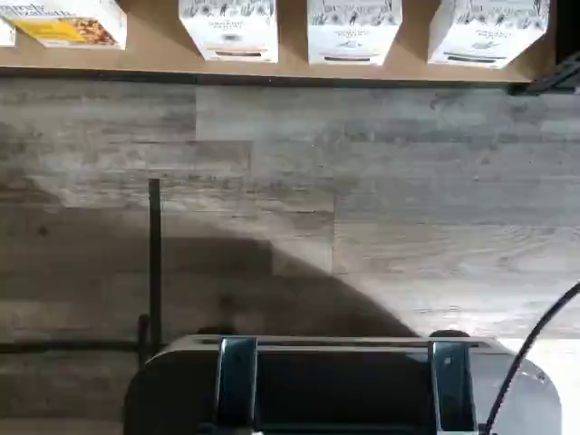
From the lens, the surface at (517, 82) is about 89.5 centimeters away.
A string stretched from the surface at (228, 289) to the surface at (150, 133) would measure 30.8 centimeters.
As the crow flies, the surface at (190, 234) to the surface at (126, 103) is 25.7 centimeters.
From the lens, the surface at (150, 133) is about 96.9 centimeters away.
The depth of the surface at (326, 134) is 96.1 centimeters.
